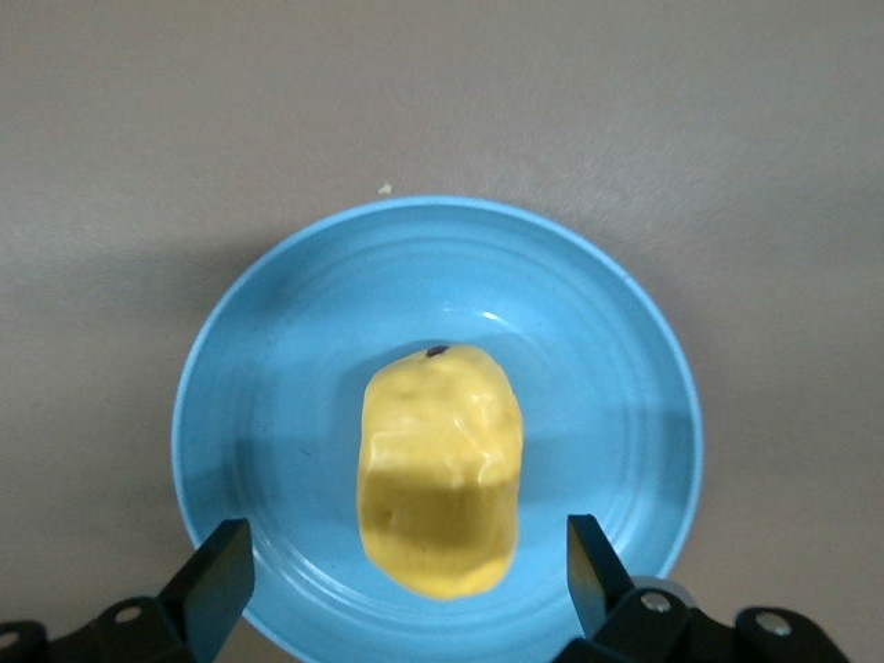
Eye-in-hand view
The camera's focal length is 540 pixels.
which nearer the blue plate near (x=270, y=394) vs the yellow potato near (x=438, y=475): The yellow potato.
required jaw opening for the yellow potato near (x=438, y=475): 5.1 centimetres.
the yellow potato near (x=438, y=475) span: 8.2 centimetres.
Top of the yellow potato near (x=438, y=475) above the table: 5.4 centimetres.
